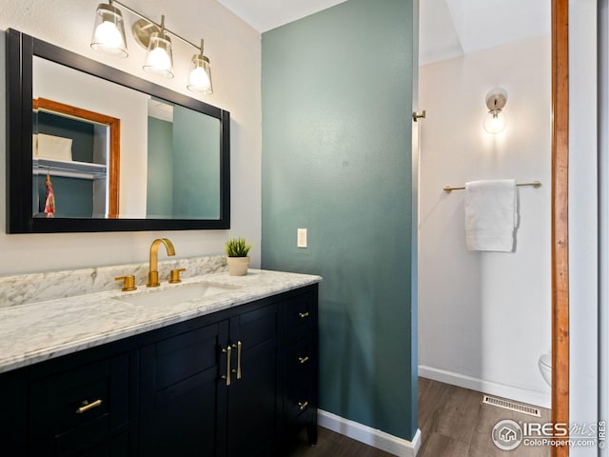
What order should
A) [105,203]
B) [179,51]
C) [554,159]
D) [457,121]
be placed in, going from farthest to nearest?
[457,121], [179,51], [105,203], [554,159]

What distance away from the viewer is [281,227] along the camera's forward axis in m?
2.15

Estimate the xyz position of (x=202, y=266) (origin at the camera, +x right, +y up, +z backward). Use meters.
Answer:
(-0.56, -0.21, -1.80)

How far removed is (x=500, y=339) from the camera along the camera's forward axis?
2314mm

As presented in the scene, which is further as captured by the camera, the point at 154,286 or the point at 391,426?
the point at 391,426

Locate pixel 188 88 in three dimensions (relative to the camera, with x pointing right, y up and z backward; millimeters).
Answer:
(-611, 742, -1731)

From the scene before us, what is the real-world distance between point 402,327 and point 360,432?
2.17ft

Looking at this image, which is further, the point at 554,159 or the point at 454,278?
the point at 454,278

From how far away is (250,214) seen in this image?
215 centimetres

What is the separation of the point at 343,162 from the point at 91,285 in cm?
138

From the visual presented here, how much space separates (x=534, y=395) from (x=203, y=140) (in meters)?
2.68

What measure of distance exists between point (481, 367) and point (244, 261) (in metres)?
1.91

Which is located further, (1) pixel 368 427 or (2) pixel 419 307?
(2) pixel 419 307

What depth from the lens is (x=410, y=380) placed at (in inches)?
67.8

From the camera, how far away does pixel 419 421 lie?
6.63 feet

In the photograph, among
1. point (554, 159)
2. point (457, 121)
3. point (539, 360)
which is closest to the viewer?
point (554, 159)

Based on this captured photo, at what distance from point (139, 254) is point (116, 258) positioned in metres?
0.10

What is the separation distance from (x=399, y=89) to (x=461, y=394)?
210 centimetres

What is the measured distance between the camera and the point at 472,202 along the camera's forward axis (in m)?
2.35

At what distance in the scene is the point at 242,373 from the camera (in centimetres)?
129

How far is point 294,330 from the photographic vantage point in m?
1.59

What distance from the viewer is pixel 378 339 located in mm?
1813

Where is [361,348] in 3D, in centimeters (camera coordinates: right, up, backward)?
(32, -69, -186)
